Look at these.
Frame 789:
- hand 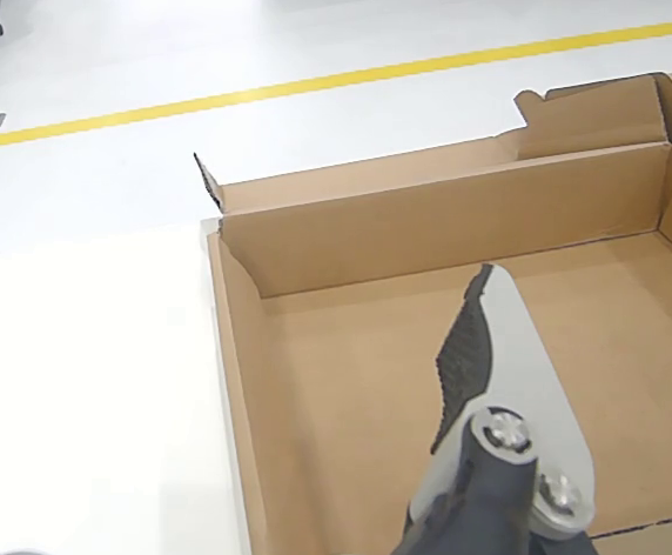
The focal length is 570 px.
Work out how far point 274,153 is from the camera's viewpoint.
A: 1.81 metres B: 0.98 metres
A
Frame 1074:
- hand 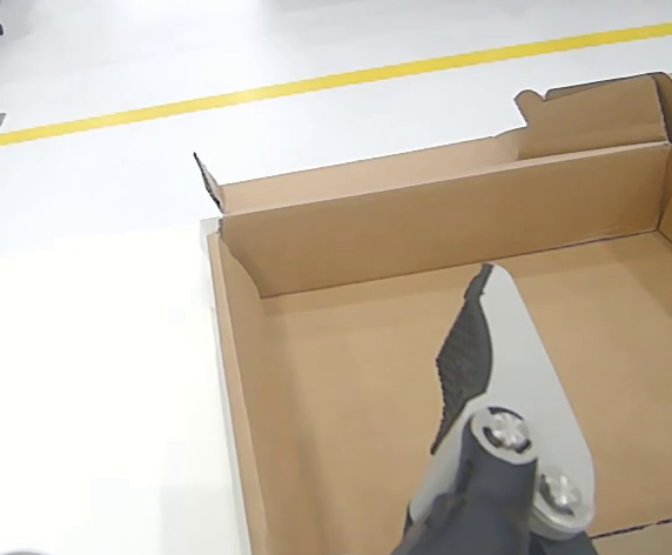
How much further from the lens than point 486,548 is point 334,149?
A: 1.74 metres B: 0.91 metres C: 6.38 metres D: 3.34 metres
A
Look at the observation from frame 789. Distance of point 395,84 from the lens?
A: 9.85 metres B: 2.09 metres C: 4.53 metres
B
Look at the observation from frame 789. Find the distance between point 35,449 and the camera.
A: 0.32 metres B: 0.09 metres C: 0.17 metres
A
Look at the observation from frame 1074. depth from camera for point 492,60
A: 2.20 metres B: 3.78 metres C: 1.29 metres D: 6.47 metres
A
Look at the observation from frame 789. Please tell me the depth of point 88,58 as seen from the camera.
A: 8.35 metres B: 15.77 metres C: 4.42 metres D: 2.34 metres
D
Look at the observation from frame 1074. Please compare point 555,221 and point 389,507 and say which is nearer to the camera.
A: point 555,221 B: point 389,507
B
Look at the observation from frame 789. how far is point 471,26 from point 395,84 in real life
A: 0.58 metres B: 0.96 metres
A
